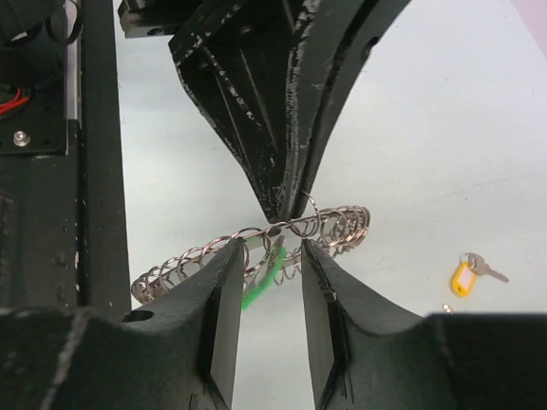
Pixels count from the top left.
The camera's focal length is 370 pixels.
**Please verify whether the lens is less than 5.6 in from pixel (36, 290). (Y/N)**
N

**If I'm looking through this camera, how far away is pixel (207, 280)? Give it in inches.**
About 3.9 in.

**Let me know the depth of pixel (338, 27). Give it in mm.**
About 110 mm.

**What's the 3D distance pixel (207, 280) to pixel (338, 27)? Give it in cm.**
Roughly 8.3 cm in a straight line.

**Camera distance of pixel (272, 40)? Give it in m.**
Close to 0.125 m.

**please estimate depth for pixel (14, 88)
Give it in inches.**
It's about 14.3 in away.

